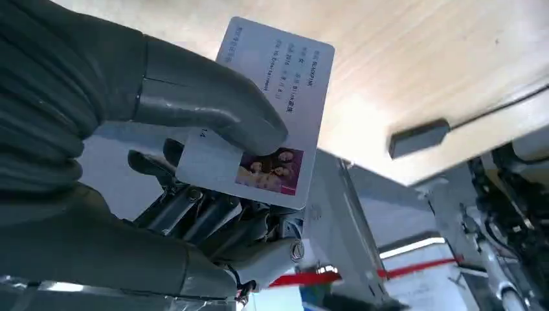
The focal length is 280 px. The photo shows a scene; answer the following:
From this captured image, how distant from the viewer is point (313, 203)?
4.674 ft

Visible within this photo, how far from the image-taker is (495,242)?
156.6 centimetres

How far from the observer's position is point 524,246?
1.501 meters

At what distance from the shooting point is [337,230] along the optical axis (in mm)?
1293

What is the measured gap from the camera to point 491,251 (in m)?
1.538

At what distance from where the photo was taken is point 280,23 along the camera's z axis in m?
0.201

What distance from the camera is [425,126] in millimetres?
361

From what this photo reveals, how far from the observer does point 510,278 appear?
4.810 feet

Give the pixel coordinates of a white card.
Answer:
(301,110)
